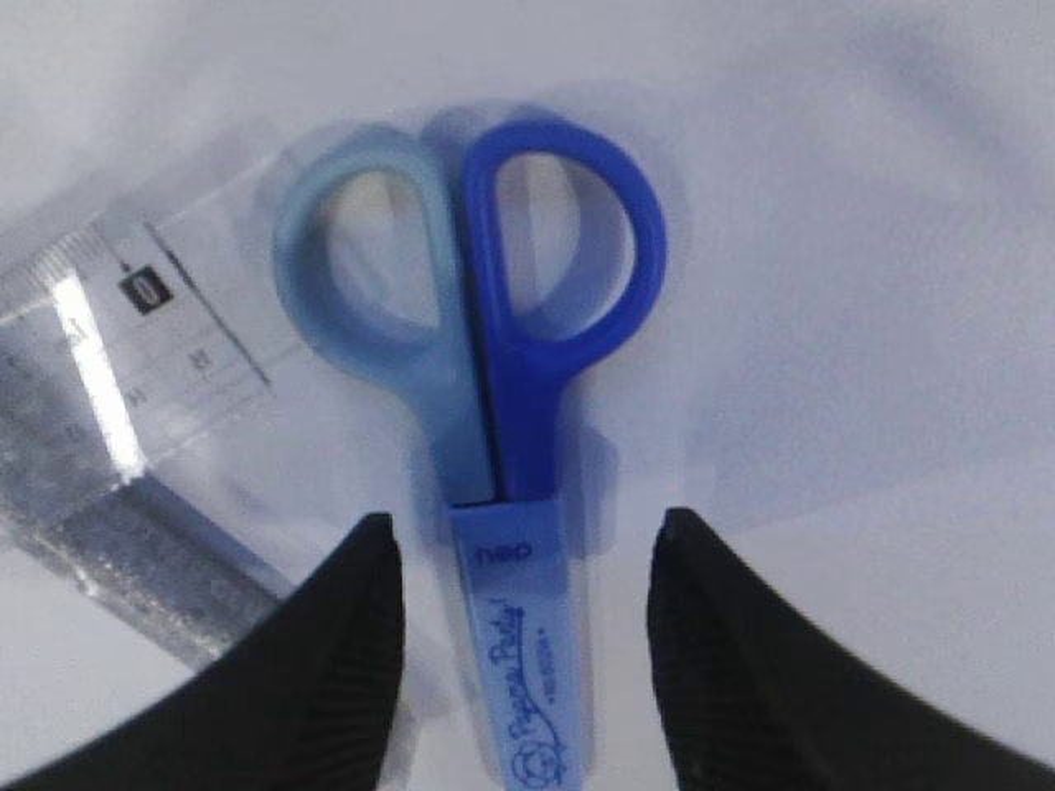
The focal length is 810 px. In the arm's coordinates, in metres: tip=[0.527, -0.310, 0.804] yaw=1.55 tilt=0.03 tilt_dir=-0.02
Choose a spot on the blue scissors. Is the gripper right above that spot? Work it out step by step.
Blue scissors: at (482, 383)
Going straight down, the gripper lands at: (522, 522)
Offset right in the image ≈ -0.006 m
Offset up in the image ≈ 0.022 m
Image right, in the arm's axes = (cos(yaw), sin(yaw)) = (cos(1.55), sin(1.55)) = (0.021, 1.000)
Image up, in the arm's axes = (-sin(yaw), cos(yaw)) = (-1.000, 0.021)
Move = offset right × image right + offset up × image up = -0.006 × (0.021, 1.000) + 0.022 × (-1.000, 0.021) = (-0.022, -0.006) m
New position = tip + move = (0.527, -0.310) + (-0.022, -0.006) = (0.505, -0.316) m
Distance to move = √((-0.022)² + (-0.006)²) = 0.023 m
Lined up (within 0.02 m)? 0.023 ≥ 0.02, so no
